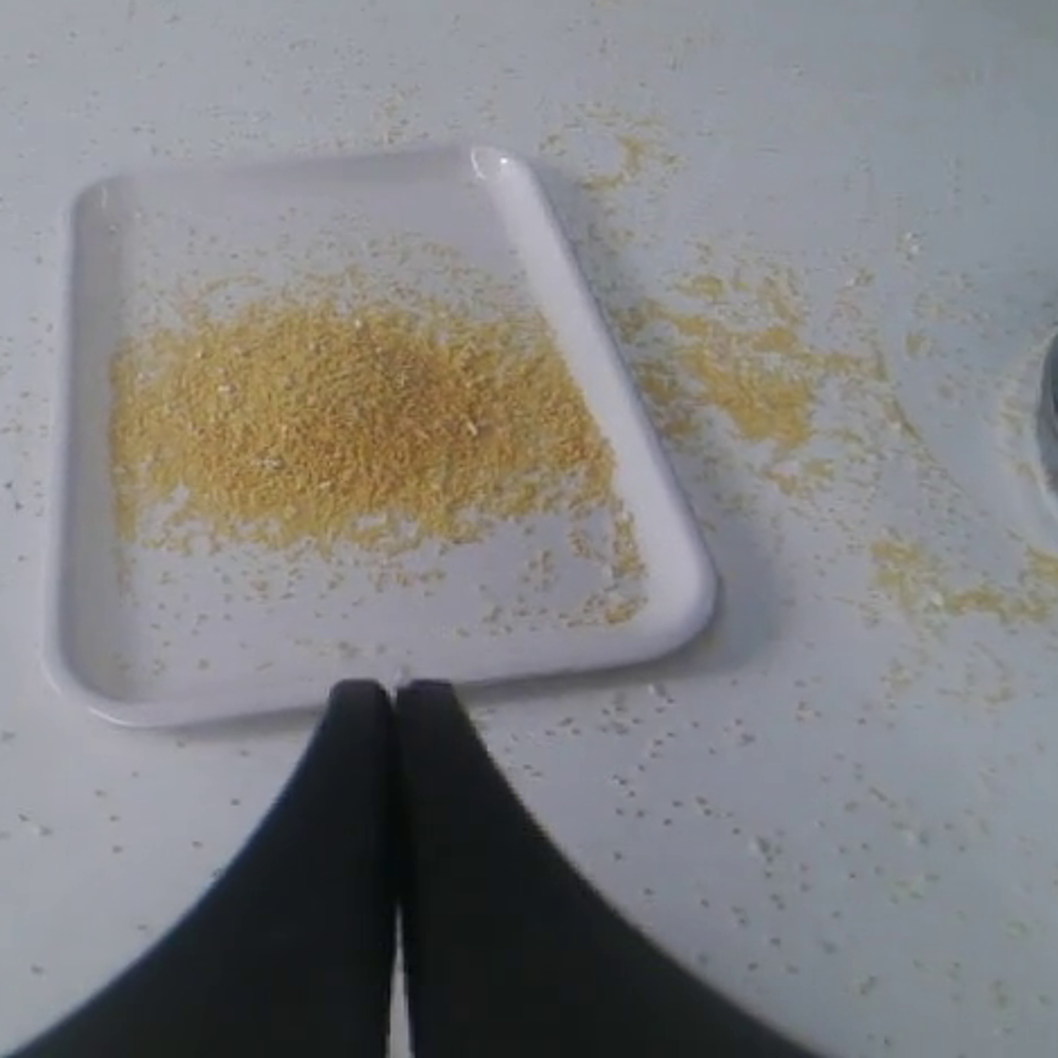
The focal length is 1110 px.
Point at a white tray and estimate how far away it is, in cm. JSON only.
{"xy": [150, 639], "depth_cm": 31.6}
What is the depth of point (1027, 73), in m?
0.540
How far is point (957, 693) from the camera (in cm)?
30.8
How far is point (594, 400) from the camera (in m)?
0.378
